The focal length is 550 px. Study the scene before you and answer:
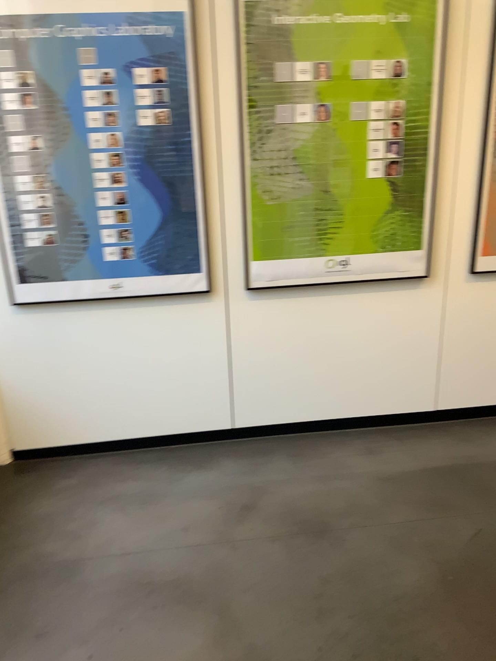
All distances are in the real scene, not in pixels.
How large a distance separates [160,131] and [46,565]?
1.84 meters

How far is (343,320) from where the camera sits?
2.82 metres

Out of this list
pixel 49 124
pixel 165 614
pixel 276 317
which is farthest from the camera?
pixel 276 317

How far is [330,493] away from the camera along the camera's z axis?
2.50m

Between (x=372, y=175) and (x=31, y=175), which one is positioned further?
(x=372, y=175)

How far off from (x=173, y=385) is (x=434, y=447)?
138cm

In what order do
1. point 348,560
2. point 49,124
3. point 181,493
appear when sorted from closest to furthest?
point 348,560, point 49,124, point 181,493

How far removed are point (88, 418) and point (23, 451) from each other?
380mm

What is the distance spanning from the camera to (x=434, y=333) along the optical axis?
2898mm

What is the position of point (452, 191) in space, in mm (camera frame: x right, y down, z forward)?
(994, -640, 2668)

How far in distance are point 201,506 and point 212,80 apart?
6.12 ft

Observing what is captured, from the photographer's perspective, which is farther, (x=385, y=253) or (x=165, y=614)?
(x=385, y=253)

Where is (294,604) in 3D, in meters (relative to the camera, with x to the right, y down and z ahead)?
(0.16, 0.97, 1.90)

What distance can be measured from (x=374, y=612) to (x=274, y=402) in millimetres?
1245

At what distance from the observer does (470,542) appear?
217cm

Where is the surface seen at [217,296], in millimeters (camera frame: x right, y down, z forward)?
(-147, -130, 2713)

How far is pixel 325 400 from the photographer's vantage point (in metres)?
2.96

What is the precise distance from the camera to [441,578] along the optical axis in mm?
1997

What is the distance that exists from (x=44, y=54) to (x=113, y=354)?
4.46 feet

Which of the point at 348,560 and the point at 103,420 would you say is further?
the point at 103,420

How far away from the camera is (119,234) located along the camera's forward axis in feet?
8.32

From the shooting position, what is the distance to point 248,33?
2340 millimetres

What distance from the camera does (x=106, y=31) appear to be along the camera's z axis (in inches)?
89.2
